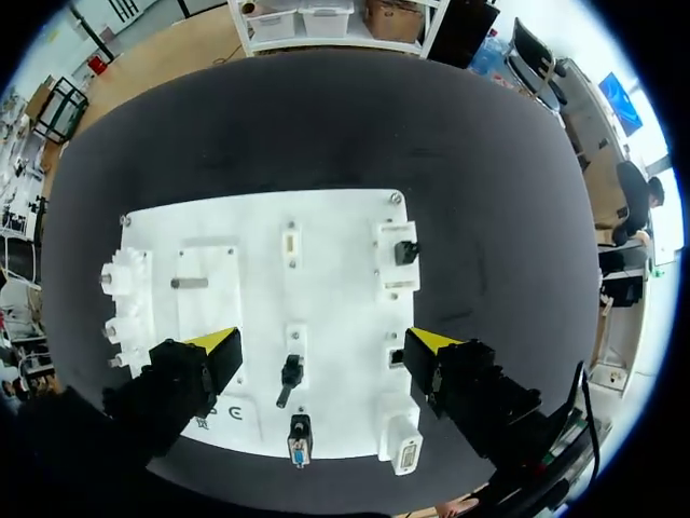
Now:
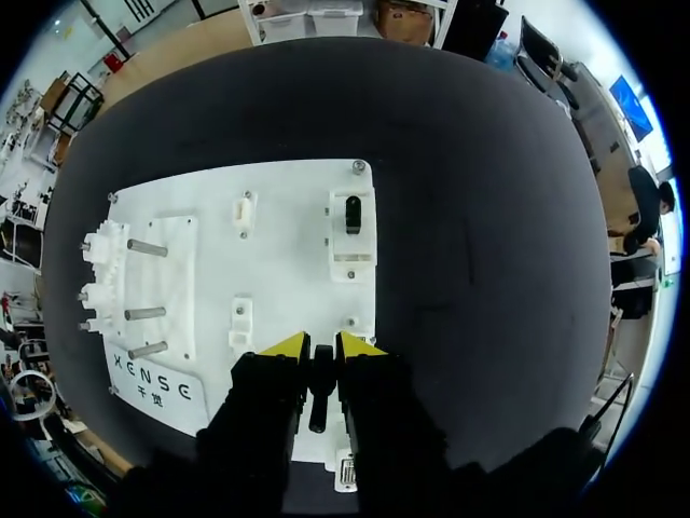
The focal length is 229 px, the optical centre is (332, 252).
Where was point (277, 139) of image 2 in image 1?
[311, 165]
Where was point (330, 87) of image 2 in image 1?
[355, 109]
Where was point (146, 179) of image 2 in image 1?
[163, 202]
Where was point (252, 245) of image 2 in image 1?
[302, 274]
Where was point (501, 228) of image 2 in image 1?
[507, 244]
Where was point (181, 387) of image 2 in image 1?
[232, 410]
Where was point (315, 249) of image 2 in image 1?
[361, 276]
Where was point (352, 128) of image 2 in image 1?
[381, 156]
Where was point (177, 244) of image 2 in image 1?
[218, 275]
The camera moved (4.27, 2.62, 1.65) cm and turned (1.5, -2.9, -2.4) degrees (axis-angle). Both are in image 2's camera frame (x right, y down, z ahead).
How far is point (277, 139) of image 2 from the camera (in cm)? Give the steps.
Same point in image 1: (311, 165)
Lens distortion: too large to triangulate
Estimated depth ≈ 18.1 cm
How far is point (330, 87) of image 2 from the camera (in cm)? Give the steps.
Same point in image 1: (355, 109)
Lens distortion: too large to triangulate
Estimated depth ≈ 18.9 cm
